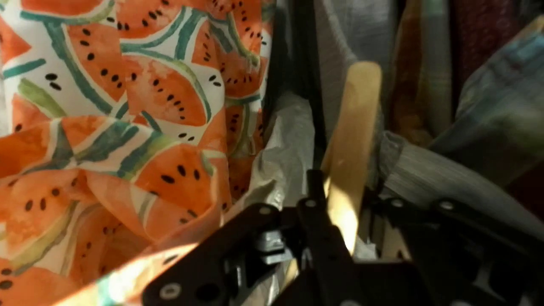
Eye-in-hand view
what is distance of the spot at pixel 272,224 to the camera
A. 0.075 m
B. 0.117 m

B.

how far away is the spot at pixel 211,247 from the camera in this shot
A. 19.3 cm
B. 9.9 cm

B.

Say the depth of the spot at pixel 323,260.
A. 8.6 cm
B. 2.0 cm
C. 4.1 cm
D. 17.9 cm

A.

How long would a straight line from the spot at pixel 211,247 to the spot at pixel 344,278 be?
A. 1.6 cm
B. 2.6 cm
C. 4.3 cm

C.

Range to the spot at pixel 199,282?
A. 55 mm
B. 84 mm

B.

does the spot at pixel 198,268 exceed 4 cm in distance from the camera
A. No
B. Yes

B.

